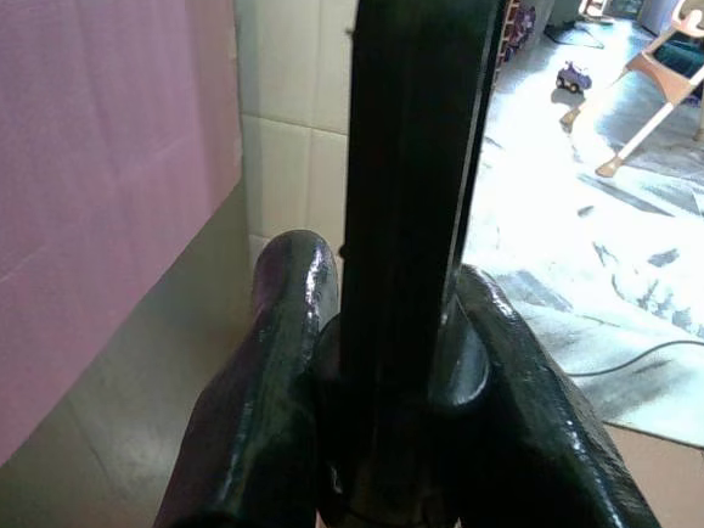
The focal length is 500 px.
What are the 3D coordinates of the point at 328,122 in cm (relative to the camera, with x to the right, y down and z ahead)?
(-3.4, -21.1, 74.4)

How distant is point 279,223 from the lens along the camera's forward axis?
2.900 feet

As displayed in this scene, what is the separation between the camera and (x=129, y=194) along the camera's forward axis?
425 mm

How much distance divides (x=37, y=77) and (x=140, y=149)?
12.4cm

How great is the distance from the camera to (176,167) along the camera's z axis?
0.500 meters

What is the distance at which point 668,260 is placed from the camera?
145.2 cm

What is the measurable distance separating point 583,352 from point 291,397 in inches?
47.74

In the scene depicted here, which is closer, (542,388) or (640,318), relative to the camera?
(542,388)

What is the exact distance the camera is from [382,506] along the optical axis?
0.068 m

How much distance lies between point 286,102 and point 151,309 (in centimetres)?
38.8

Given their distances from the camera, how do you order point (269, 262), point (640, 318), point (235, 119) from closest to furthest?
point (269, 262)
point (235, 119)
point (640, 318)

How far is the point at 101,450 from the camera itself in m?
0.466

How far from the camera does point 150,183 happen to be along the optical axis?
45.5 centimetres

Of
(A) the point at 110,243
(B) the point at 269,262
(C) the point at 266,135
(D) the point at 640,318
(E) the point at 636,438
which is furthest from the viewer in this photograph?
(D) the point at 640,318

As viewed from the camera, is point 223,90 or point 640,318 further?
point 640,318

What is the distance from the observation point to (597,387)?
106.0 cm

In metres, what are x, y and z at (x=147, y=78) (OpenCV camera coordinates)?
(-0.174, -0.158, 0.423)

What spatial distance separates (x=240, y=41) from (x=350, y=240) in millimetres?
731

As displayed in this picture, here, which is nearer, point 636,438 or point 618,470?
point 618,470

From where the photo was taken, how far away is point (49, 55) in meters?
0.314

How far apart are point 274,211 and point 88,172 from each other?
50.6cm

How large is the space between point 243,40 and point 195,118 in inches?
9.65

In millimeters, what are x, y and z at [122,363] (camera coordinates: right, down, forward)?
(-217, 93, 467)
